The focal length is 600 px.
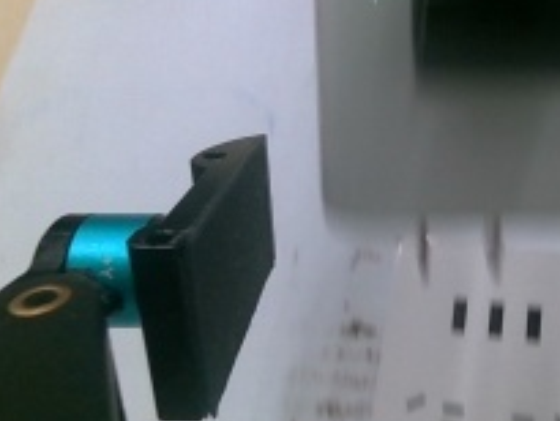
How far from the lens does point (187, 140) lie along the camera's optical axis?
33.8 centimetres

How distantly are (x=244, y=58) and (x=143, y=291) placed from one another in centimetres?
27.6

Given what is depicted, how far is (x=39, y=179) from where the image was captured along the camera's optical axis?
37.3 centimetres

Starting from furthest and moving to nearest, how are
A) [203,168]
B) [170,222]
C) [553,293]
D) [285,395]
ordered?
[285,395]
[553,293]
[203,168]
[170,222]

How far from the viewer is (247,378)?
0.928ft

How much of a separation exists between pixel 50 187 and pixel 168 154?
7.5 centimetres

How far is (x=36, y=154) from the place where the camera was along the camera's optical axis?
1.248ft

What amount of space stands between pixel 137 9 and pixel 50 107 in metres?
0.08

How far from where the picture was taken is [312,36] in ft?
1.07

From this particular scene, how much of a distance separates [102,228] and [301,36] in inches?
10.25

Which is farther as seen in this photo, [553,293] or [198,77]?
[198,77]

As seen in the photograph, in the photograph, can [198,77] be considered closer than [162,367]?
No

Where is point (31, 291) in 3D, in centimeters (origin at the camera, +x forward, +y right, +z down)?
(7.7, -2.9, 0.9)

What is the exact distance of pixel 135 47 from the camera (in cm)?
37.6

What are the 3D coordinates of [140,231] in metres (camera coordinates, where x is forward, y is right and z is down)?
(0.083, -0.018, 0.003)

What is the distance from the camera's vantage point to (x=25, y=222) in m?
0.37

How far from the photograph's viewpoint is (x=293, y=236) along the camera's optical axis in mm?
294
